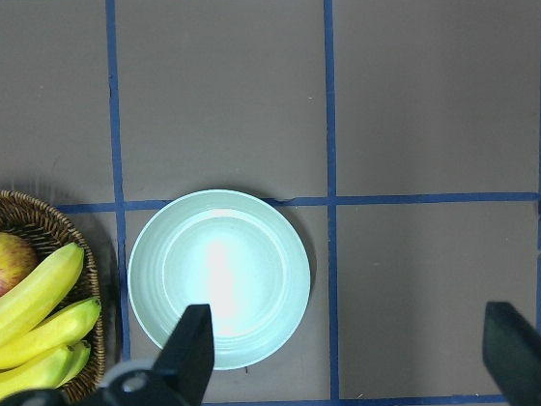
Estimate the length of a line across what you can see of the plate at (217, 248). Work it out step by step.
Physical size ≈ 19.8 cm
Edge pixels: (135, 243), (305, 311)
Apparent size = √((305 − 135)² + (311 − 243)²) = 183 px
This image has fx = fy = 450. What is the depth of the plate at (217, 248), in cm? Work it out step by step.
Distance from the camera = focal length × physical size / apparent size = 450 × 19.8 / 183 = 48.7 cm
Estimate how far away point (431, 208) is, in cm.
51.1
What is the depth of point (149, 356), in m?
0.520
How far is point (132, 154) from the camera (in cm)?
50.4
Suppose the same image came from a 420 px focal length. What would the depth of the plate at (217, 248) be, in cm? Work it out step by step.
Distance from the camera = focal length × physical size / apparent size = 420 × 19.8 / 183 = 45.4 cm
